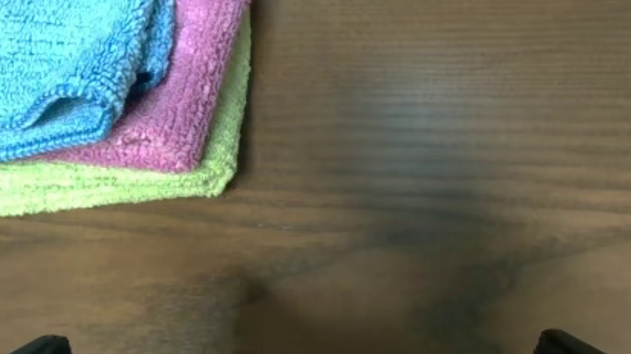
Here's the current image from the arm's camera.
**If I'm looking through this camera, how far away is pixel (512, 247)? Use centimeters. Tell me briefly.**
The estimated depth of pixel (512, 247) from the camera is 18.9 cm.

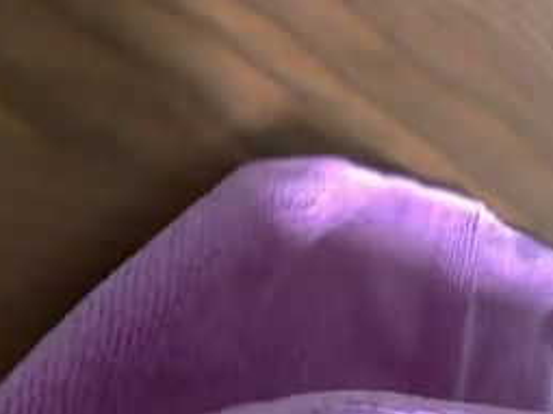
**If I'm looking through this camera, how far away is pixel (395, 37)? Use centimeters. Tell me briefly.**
The estimated depth of pixel (395, 37) from the camera is 21.1 cm.

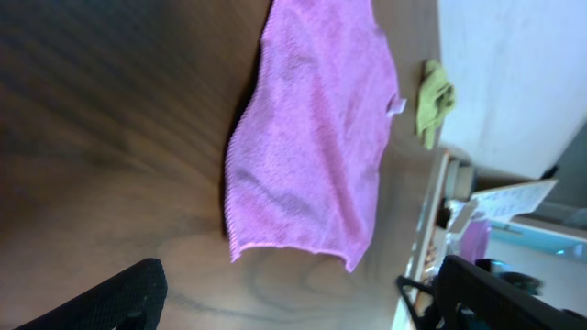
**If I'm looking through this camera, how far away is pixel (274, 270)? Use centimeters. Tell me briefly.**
The estimated depth of pixel (274, 270) from the camera is 26.1 cm.

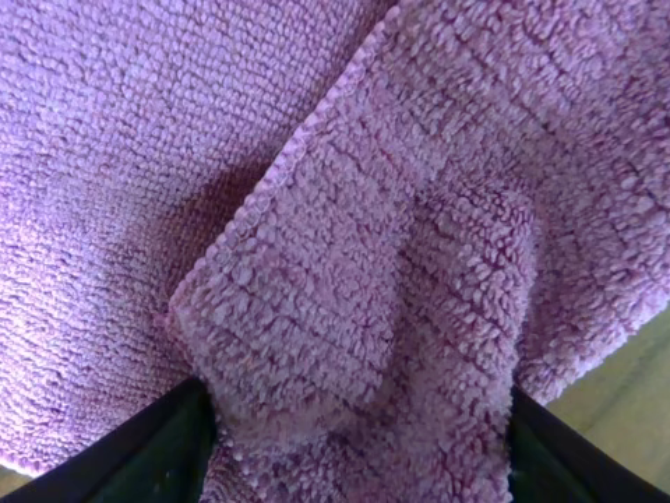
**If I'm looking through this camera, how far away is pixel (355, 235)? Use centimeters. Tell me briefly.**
The estimated depth of pixel (355, 235) from the camera is 8.6 cm.

